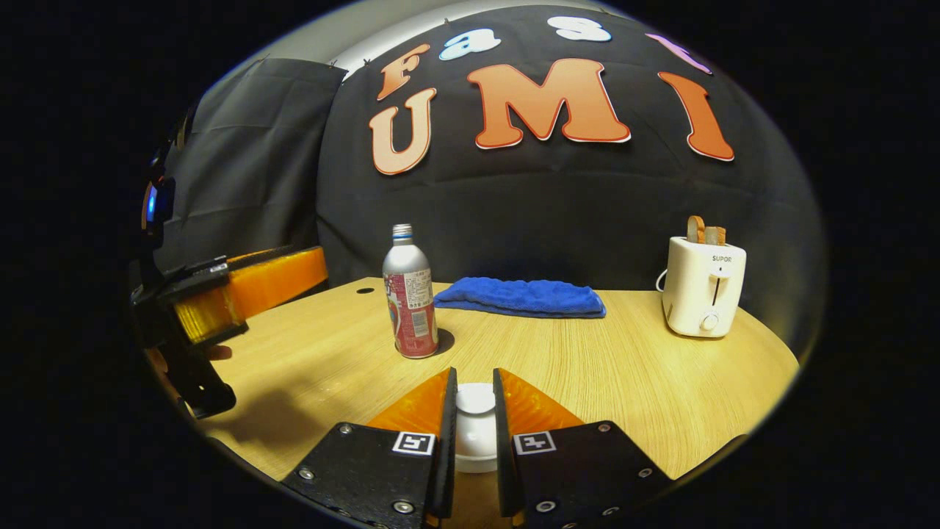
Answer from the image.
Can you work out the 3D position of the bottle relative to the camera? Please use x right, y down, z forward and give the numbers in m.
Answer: -0.080, -0.002, 0.280
